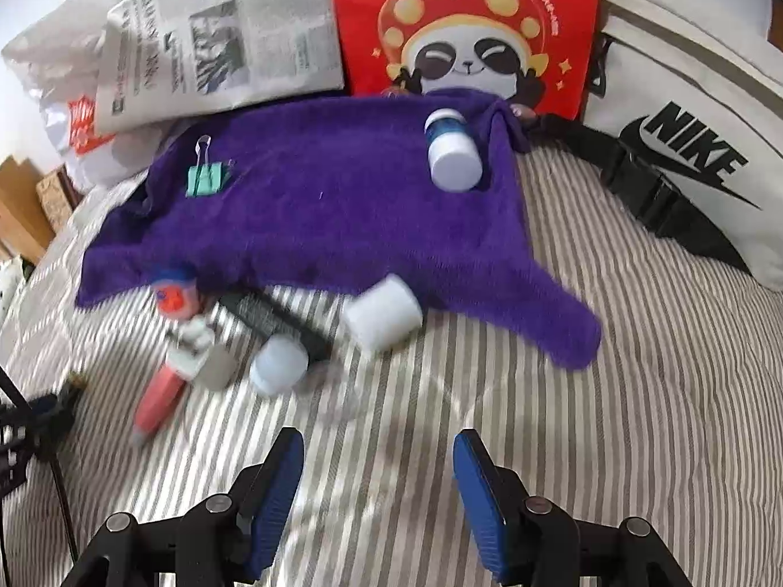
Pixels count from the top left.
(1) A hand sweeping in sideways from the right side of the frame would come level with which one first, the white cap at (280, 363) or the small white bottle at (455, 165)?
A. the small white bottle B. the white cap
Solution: A
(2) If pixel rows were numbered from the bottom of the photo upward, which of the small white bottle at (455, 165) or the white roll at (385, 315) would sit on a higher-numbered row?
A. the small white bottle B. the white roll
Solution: A
